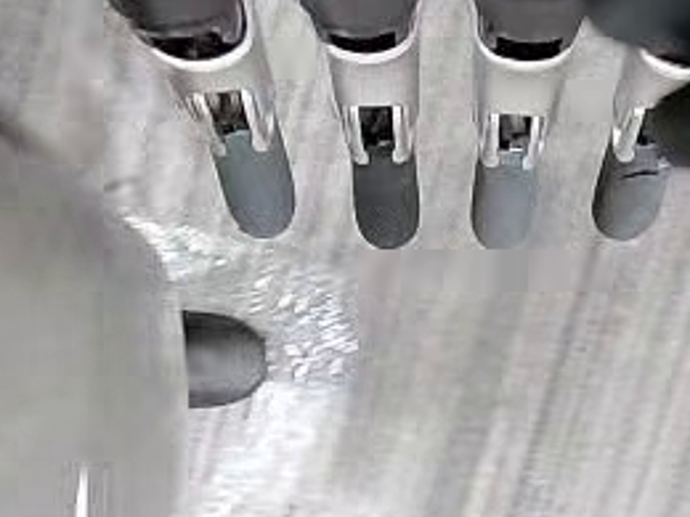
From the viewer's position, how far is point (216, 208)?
1.728ft

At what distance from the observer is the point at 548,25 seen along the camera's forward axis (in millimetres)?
118

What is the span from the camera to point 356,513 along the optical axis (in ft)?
1.755

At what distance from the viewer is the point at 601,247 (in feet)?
1.739

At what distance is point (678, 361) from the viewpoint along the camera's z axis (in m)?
0.536

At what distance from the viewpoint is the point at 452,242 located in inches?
20.80

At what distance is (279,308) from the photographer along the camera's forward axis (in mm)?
528

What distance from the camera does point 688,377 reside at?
537mm

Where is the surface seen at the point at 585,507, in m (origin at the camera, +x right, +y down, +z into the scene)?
(0.172, 0.179, 0.538)

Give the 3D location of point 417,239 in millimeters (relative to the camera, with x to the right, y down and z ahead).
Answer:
(49, -11, 528)

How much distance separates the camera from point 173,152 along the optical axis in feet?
1.728

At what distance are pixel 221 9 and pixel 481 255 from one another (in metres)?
0.438

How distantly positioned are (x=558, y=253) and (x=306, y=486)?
0.765ft

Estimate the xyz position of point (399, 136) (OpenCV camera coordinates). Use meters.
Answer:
(0.011, -0.023, 0.157)

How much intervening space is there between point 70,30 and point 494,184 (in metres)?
0.427

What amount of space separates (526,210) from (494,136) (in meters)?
0.024

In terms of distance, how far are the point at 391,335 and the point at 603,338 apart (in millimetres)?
149
